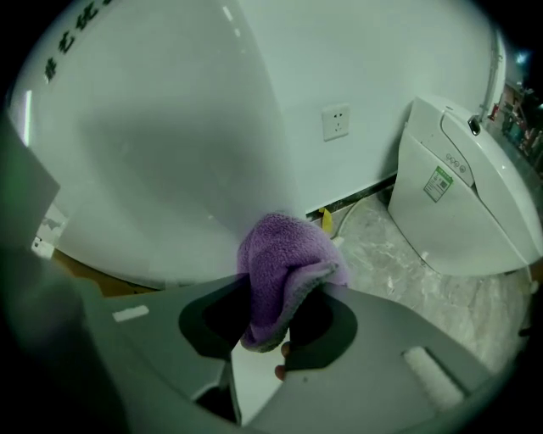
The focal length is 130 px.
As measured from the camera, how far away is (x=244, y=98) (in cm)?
20.2

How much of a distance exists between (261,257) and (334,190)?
50.7cm

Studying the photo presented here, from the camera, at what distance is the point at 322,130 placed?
0.965ft

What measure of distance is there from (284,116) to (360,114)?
9.04 inches

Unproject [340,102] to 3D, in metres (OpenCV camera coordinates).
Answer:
(0.173, -0.277, 0.237)

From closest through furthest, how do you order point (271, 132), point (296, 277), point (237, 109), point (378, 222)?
1. point (296, 277)
2. point (237, 109)
3. point (271, 132)
4. point (378, 222)

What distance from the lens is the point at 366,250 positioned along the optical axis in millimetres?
485

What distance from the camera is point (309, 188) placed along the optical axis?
1.484ft

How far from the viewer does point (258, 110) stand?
22.6cm

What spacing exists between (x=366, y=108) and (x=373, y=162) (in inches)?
9.62

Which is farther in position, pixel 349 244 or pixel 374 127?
pixel 349 244

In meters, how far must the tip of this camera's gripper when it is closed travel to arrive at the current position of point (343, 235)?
0.569

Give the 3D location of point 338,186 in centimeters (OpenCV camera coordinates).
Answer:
(27.9, -10.7, 48.6)

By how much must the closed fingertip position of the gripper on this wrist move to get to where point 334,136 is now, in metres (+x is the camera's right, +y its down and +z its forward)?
(0.187, -0.270, 0.203)

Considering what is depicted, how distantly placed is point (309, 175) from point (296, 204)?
140 millimetres

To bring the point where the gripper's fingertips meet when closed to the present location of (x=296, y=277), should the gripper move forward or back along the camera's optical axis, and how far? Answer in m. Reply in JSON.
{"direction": "back", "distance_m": 0.031}

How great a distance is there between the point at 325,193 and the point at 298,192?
0.128 metres

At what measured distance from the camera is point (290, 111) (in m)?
0.245

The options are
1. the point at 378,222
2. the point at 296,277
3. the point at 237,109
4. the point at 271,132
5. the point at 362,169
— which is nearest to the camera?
the point at 296,277

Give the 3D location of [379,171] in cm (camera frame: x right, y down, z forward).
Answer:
(50.4, -19.2, 47.7)

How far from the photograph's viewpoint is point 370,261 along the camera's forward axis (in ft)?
1.495

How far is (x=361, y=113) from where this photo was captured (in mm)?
263

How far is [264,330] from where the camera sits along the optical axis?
0.251ft

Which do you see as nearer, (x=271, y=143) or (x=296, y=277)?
(x=296, y=277)

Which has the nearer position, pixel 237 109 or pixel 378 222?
pixel 237 109

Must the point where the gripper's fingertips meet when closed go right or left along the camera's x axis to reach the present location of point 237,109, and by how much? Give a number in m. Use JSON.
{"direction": "left", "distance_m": 0.059}

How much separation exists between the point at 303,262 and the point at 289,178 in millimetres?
348
